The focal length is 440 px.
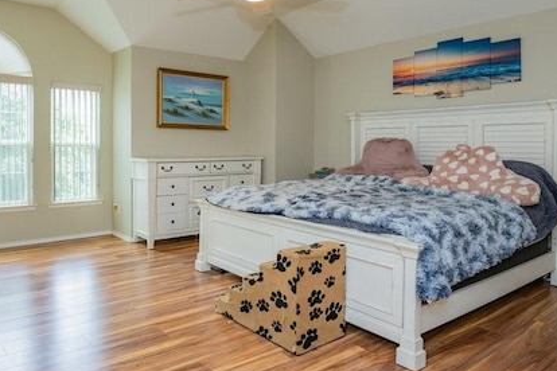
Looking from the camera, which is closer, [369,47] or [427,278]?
[427,278]

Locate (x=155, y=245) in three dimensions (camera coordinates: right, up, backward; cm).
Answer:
(-140, -67, -491)

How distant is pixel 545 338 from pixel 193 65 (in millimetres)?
4396

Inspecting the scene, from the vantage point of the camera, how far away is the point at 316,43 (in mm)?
5639

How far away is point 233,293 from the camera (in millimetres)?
2969

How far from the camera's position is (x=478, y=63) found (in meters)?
4.46

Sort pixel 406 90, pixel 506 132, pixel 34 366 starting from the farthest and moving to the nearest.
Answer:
pixel 406 90, pixel 506 132, pixel 34 366

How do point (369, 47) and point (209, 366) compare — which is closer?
point (209, 366)

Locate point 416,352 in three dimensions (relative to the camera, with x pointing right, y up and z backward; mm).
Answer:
(700, -860, -2461)

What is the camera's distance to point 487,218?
3.01 m

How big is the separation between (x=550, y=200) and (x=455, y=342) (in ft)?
5.09

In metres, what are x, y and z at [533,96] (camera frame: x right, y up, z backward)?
(2.27, 0.82, -4.17)

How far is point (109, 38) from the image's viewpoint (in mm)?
4855

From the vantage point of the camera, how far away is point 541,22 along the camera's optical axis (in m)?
4.07

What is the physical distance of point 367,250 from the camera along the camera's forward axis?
105 inches

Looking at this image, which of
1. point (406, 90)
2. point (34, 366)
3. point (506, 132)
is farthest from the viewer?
point (406, 90)

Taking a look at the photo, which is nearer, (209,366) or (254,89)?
(209,366)

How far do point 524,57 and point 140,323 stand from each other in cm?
399

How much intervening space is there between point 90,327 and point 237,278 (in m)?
1.36

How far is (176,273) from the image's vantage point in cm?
390

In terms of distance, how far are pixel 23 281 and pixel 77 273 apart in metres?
0.43

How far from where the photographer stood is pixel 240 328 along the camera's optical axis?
9.30 ft

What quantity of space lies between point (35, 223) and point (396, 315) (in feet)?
13.3
